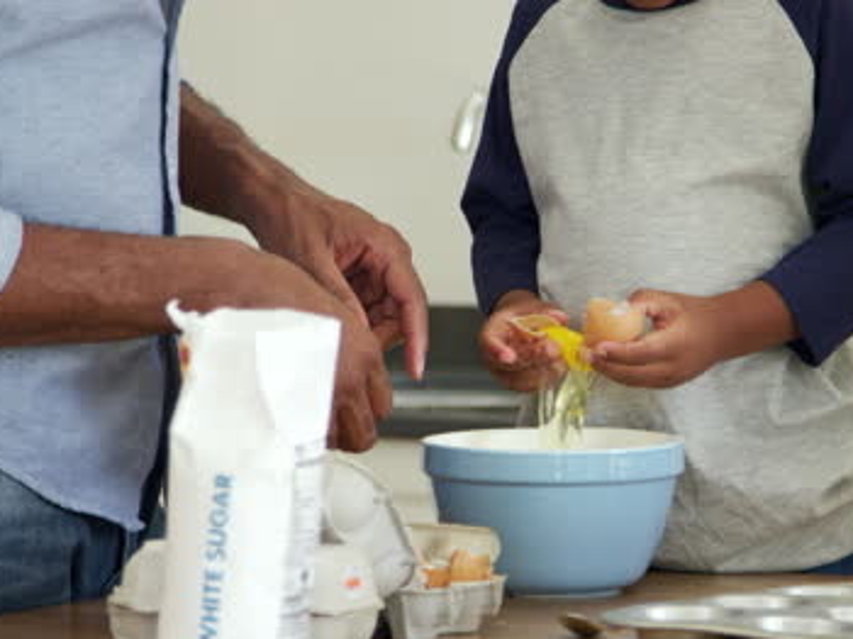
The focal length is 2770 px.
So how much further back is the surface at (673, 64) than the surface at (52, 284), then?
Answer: 0.62 meters farther.
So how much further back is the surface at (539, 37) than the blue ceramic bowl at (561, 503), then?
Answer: 0.42 meters farther.
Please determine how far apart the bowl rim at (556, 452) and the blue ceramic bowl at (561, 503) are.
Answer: Straight line: 0.04 meters.
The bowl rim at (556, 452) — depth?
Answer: 2.21 meters, roughly.
